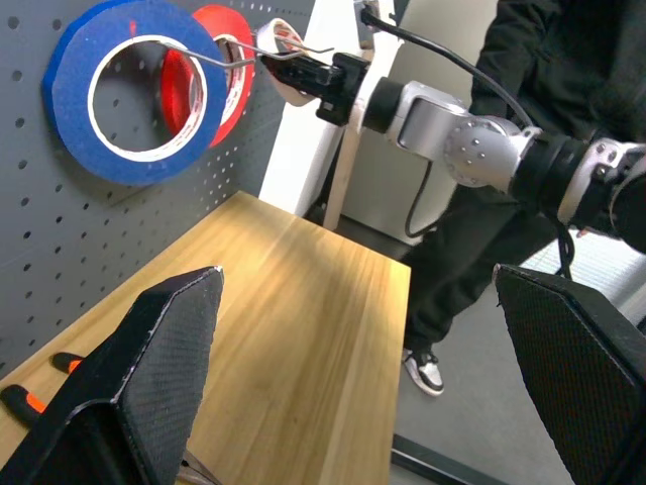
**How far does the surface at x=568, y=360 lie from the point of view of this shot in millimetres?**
72

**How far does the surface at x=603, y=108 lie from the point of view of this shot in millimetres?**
771

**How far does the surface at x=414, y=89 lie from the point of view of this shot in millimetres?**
329

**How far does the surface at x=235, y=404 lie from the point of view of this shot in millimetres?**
314

